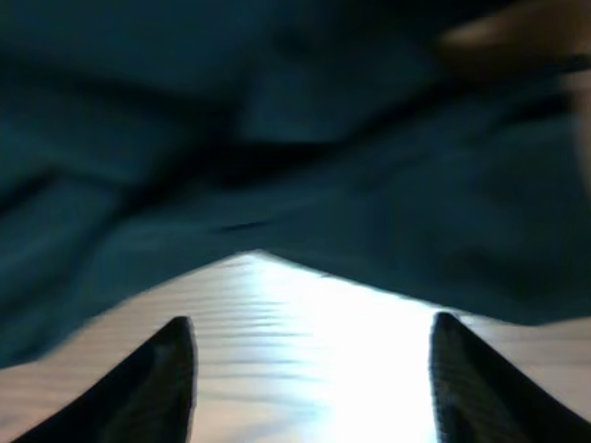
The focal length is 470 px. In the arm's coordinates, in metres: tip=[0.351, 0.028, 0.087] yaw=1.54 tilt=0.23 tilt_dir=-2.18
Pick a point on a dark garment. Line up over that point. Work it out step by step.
Dark garment: at (156, 97)
Where the gripper would land: (357, 197)
Gap right in the image ≈ -0.085 m
Gap up in the image ≈ 0.036 m
Image right, in the arm's axes = (cos(yaw), sin(yaw)) = (cos(1.54), sin(1.54)) = (0.031, 1.000)
Image up, in the arm's axes = (-sin(yaw), cos(yaw)) = (-1.000, 0.031)
Move = gap right × image right + gap up × image up = -0.085 × (0.031, 1.000) + 0.036 × (-1.000, 0.031) = (-0.039, -0.084) m
New position = tip + move = (0.351, 0.028) + (-0.039, -0.084) = (0.312, -0.056) m
Distance to move = √((-0.039)² + (-0.084)²) = 0.093 m
Lined up to begin with (within 0.02 m)? 0.093 ≥ 0.02, so no
